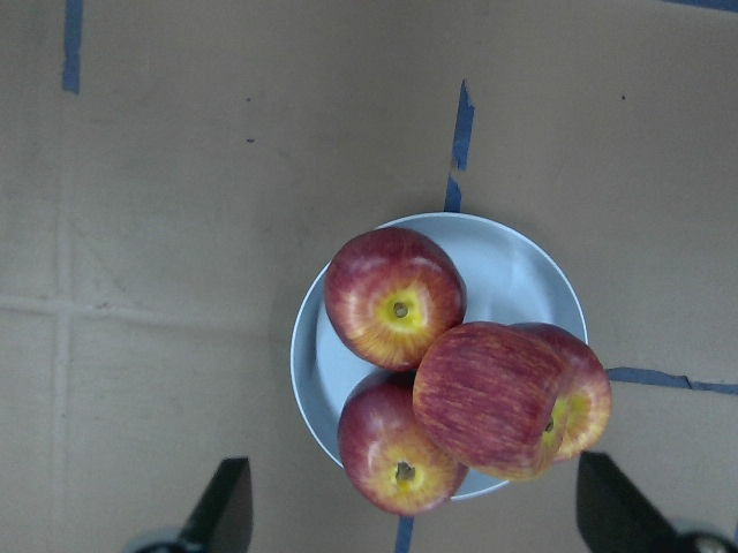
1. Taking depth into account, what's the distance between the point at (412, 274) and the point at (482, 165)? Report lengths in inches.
about 4.0 inches
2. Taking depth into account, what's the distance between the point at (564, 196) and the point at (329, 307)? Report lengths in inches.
about 6.5 inches
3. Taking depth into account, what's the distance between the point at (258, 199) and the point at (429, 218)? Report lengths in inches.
about 4.1 inches
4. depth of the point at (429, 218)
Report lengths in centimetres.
about 31.4 centimetres
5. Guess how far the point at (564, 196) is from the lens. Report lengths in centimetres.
about 33.2 centimetres
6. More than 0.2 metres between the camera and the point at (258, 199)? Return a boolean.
true
